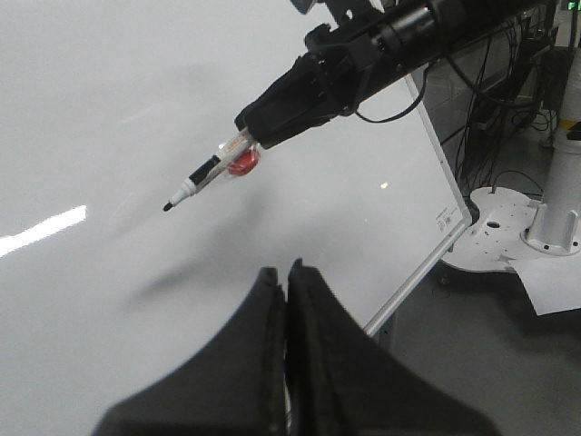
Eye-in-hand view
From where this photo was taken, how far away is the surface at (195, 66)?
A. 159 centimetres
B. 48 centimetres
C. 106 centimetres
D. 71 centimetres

B.

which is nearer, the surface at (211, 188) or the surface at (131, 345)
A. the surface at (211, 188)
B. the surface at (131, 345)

B.

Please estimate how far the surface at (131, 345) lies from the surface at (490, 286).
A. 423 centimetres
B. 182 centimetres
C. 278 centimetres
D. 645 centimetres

B.

